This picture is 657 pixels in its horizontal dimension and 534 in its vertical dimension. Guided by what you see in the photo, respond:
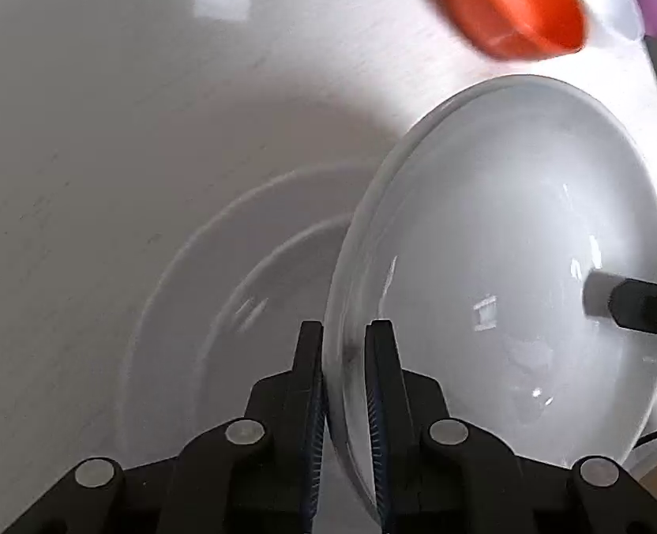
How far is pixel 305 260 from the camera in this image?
209 mm

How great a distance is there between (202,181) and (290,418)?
0.139 m

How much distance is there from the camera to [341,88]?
234mm

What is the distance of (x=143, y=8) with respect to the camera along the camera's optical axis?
0.193 meters

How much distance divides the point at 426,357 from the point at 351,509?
106 mm

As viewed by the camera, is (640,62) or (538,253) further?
(640,62)

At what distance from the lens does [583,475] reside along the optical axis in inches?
2.45

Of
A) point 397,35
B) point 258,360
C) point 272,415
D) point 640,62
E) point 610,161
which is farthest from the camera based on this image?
point 640,62

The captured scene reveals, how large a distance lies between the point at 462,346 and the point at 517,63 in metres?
0.249

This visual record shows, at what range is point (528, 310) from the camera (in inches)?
5.73

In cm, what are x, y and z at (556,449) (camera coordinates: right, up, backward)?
(7.9, -6.7, -15.2)

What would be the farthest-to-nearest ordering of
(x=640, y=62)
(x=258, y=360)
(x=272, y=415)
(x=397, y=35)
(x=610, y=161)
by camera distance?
(x=640, y=62), (x=397, y=35), (x=258, y=360), (x=610, y=161), (x=272, y=415)

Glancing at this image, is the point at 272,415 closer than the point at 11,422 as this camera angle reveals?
Yes

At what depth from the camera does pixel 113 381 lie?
0.170 meters

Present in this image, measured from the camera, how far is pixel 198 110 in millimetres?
200

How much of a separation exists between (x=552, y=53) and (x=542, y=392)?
0.729 ft

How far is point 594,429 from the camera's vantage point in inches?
6.06

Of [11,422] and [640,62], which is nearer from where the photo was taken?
[11,422]

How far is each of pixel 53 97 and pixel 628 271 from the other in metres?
0.239

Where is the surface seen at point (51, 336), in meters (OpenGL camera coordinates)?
(-0.104, -0.028, -0.162)

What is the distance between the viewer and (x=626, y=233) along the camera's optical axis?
156 millimetres

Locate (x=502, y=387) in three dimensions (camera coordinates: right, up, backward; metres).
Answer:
(0.053, -0.038, -0.142)
